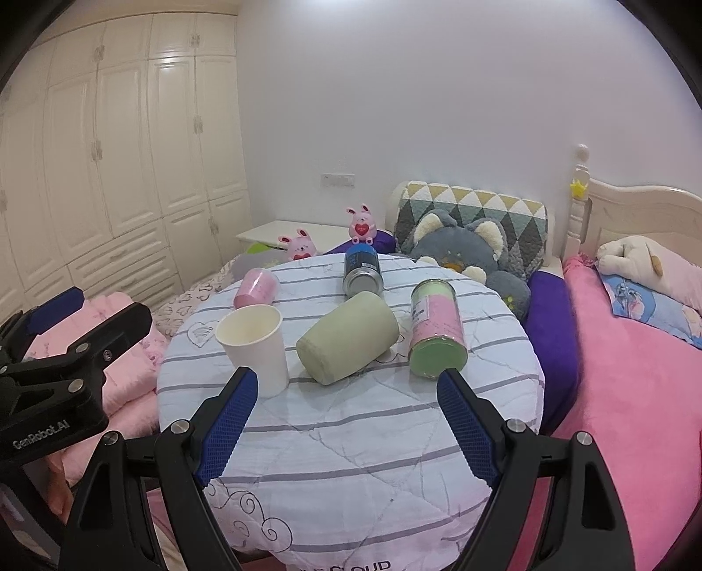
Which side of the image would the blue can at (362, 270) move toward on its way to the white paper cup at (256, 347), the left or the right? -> left
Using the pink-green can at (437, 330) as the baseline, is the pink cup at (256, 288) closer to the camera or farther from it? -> farther
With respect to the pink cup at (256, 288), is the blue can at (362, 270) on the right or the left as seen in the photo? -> right
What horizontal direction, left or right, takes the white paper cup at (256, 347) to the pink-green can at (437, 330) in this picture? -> right
